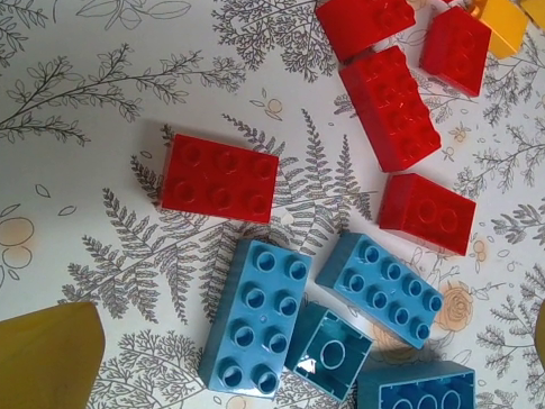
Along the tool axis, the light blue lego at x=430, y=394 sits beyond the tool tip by 8 cm.
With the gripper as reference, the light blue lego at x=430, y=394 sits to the right.
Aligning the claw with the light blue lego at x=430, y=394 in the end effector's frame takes 6 cm to the right and 13 cm down.
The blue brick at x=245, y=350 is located 11 cm from the end effector's fingertips.
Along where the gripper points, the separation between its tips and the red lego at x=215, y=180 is 10 cm.
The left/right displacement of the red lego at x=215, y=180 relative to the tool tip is 4 cm to the left.
